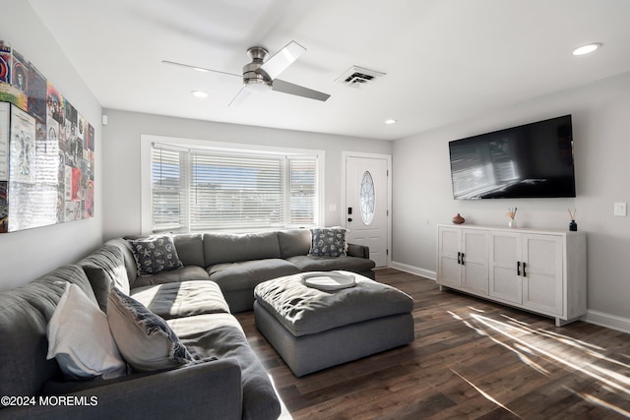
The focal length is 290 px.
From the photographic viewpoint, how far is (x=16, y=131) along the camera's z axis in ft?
4.74

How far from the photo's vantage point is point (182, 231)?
13.6 ft

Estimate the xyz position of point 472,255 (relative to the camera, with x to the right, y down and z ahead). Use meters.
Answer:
(2.07, 0.60, 3.78)

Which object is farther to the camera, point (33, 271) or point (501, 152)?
point (501, 152)

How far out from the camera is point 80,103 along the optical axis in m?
2.68

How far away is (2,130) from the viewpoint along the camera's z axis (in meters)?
1.33

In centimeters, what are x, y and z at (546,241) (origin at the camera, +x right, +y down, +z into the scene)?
(245, 33, 303)

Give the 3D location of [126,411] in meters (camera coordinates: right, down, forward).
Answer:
(-0.63, 0.67, 0.96)

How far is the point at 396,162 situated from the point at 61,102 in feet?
15.9

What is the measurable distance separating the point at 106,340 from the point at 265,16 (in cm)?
199

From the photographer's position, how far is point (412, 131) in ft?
16.0

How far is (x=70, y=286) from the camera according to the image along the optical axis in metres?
1.23

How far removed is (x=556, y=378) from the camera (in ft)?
6.72

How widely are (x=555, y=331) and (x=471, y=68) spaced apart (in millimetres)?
2656

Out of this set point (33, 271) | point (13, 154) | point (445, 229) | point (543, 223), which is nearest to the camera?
point (13, 154)

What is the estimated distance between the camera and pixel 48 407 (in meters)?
0.89

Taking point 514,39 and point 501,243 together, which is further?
point 501,243

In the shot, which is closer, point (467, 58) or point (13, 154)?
point (13, 154)

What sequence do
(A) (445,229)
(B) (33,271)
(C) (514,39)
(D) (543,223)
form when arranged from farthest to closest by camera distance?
(A) (445,229), (D) (543,223), (C) (514,39), (B) (33,271)

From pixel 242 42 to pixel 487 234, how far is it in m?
3.44

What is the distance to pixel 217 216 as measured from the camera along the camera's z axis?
440 cm

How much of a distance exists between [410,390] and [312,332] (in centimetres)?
75

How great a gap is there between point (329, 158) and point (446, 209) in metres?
2.10
